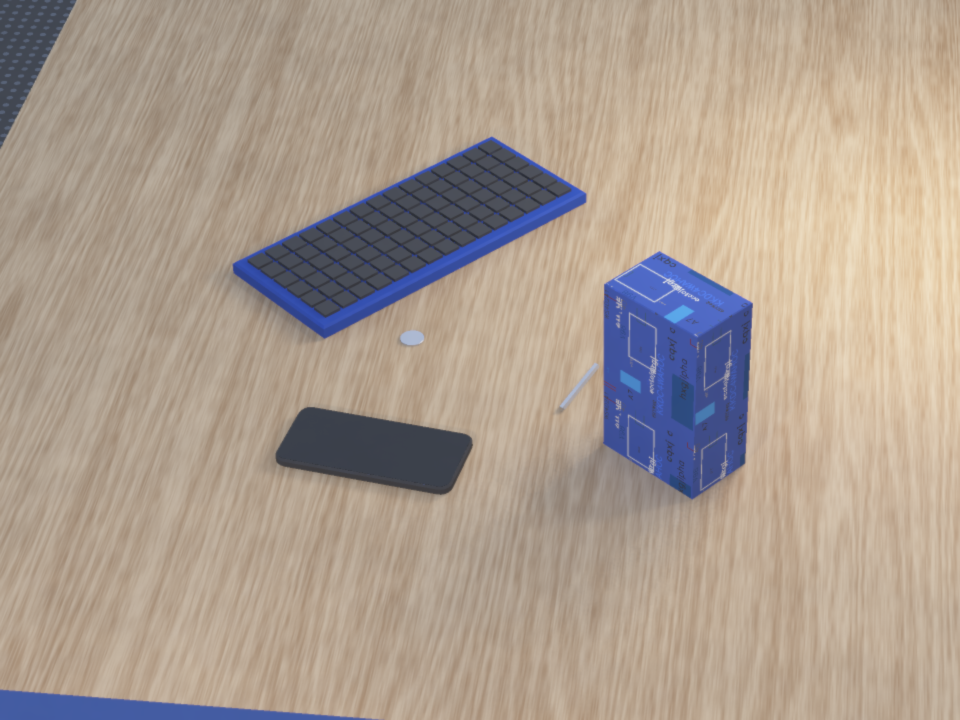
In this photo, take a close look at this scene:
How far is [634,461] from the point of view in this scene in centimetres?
201.8

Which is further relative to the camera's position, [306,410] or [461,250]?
[461,250]

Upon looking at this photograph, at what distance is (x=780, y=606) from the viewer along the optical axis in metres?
1.885

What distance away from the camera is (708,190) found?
2.323 meters

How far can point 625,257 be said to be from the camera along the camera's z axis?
2243mm

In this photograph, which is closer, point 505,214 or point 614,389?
point 614,389

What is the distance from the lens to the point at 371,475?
2.005 m

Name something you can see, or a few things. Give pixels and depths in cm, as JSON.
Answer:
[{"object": "box", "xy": [676, 373], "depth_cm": 192.4}, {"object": "coin", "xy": [412, 338], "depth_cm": 215.4}]

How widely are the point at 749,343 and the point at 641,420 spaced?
0.358 feet

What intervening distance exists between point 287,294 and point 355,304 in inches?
2.42

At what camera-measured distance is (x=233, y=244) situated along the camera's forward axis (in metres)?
2.275

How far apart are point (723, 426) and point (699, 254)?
31.2 centimetres

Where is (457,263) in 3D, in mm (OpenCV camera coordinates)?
(-20, -84, 2228)

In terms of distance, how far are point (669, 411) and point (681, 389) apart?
30 millimetres

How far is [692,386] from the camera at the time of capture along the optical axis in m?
1.917

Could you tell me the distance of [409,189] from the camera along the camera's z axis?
7.567 ft

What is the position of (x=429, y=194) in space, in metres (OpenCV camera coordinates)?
(-0.046, -0.149, 2.299)

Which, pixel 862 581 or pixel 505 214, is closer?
pixel 862 581
